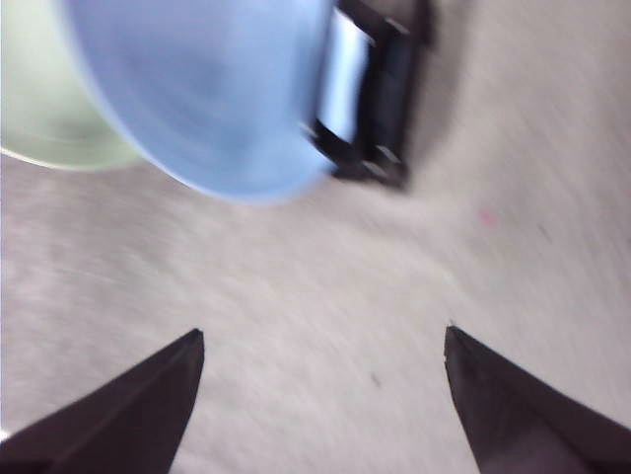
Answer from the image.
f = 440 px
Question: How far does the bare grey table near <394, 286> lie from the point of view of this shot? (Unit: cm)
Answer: 31.6 centimeters.

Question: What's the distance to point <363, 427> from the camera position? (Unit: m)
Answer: 0.310 meters.

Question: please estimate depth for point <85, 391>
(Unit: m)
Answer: 0.365 meters.

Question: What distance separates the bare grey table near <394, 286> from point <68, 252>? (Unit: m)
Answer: 0.277 meters.

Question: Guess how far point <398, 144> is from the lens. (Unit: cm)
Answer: 30.1 centimeters.

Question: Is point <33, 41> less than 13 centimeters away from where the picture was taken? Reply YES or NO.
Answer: NO.

